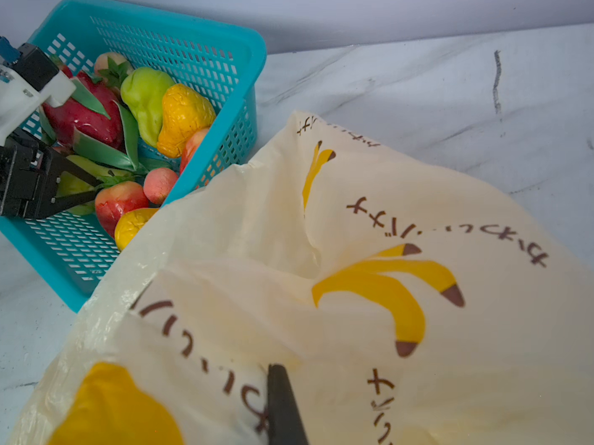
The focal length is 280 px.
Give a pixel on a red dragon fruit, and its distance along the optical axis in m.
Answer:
(85,115), 0.304 m

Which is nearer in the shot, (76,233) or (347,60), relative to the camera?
(76,233)

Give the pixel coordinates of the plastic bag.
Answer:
(346,281)

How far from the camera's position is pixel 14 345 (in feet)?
1.043

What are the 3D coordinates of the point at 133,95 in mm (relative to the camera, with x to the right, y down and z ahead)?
(-194, -141, 312)

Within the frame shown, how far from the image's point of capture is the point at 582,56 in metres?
0.293

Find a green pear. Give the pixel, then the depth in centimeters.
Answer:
[145,98], 31.4 centimeters

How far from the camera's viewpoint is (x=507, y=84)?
29.8cm

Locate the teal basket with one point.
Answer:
[171, 23]

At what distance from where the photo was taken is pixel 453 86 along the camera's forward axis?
30.8cm

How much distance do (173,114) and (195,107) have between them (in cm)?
2.6

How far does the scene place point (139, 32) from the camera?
12.29 inches

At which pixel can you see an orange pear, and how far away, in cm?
(184, 115), 29.7 cm

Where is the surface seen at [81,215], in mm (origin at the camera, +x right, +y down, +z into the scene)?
(-278, -9, 333)

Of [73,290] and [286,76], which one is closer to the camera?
[73,290]

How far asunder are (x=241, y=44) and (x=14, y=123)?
221 millimetres

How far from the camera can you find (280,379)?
8.5cm

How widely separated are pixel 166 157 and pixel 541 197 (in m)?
0.388

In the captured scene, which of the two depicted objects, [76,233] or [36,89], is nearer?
[36,89]

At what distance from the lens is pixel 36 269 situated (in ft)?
0.698

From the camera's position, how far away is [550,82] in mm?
291

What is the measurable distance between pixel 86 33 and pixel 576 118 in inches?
22.16
